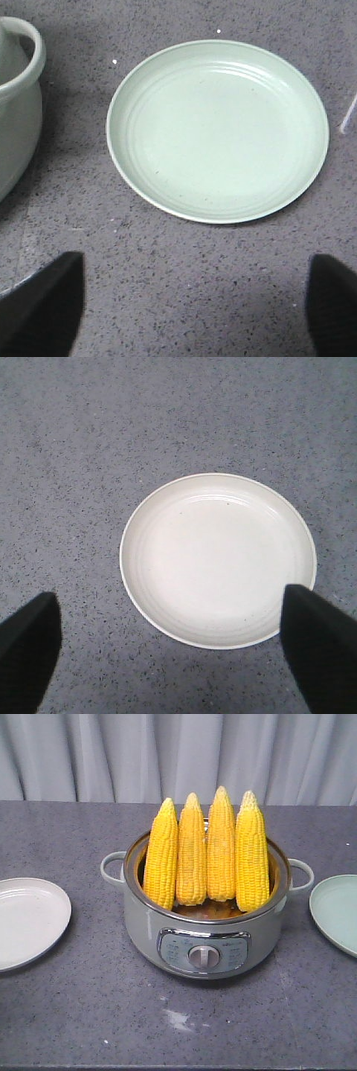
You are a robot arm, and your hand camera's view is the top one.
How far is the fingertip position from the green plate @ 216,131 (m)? 0.284 meters
